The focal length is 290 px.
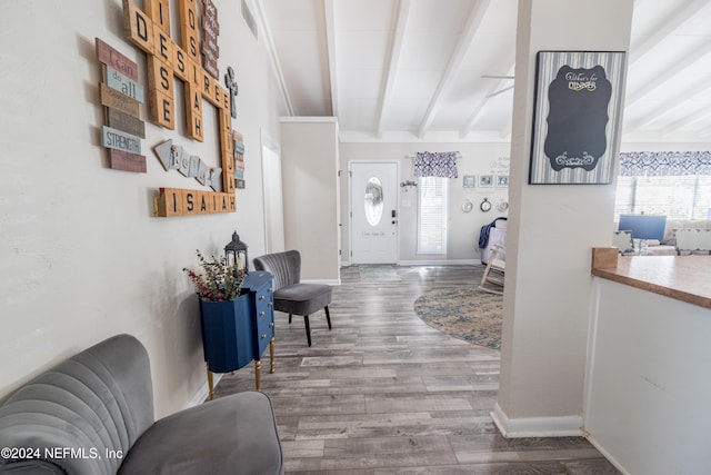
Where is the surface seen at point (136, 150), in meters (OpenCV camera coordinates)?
(-0.93, -0.37, 1.21)

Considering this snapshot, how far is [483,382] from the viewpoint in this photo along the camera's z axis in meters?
2.01

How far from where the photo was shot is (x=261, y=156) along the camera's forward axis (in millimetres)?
3115

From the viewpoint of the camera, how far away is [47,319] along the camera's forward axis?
86cm

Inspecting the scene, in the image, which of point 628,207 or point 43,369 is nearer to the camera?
point 43,369

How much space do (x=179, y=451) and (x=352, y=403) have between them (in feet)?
3.57

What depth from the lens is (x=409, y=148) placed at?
18.1 feet

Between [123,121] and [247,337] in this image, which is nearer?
[123,121]

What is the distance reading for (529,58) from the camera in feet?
4.55

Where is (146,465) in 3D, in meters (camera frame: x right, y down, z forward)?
(-0.65, 0.70, 0.89)

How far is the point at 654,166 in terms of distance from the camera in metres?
5.51

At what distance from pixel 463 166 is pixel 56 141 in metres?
5.72

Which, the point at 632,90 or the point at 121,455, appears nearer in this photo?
the point at 121,455

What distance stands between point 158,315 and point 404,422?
1445mm

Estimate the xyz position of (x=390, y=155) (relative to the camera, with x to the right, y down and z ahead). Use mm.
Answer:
(674, -1583, 5520)

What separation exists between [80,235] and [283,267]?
179 cm

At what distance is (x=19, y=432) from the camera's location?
580 millimetres

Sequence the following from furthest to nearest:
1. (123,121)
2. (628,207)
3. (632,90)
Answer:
(628,207), (632,90), (123,121)

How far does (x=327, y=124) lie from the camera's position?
4133 mm

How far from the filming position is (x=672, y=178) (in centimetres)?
557

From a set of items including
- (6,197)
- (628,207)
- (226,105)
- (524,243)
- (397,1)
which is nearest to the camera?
(6,197)

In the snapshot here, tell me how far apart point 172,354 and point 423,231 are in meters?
4.85

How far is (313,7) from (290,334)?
3.32 metres
